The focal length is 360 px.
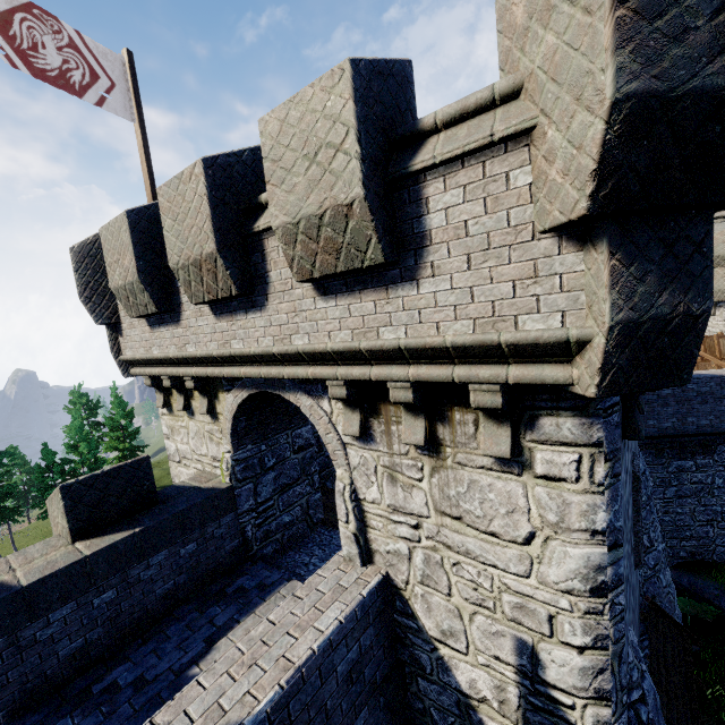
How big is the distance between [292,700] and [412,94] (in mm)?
6740

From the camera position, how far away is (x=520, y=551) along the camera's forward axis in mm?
4047

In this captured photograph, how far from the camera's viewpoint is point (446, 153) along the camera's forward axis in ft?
10.6

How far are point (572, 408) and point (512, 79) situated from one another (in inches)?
114

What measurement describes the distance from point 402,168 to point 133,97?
853cm

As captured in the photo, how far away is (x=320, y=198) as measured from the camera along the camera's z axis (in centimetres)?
367

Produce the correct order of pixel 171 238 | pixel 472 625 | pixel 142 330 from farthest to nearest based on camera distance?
pixel 142 330
pixel 171 238
pixel 472 625

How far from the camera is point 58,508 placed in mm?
5891

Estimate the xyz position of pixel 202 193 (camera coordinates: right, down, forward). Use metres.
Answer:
(-2.14, -2.26, 4.83)

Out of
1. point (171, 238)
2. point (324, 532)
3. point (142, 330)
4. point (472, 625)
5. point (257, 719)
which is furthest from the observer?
point (324, 532)

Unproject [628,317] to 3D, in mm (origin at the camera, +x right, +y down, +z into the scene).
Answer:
(1967, -331, 2684)

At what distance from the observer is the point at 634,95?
7.08 feet

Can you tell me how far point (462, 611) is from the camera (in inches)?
183

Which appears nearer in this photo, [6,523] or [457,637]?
[457,637]

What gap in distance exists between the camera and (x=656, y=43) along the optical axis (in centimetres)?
213

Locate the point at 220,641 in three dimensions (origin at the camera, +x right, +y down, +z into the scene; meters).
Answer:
(-2.22, 4.35, 5.65)

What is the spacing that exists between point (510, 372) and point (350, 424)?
2.42 meters

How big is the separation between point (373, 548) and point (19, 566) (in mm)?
5211

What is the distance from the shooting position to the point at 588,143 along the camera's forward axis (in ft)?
7.66

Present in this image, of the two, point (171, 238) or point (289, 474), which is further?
point (289, 474)

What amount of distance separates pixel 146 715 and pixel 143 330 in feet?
21.2

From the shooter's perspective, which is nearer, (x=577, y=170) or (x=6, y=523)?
(x=577, y=170)

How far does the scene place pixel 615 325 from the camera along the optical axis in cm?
269
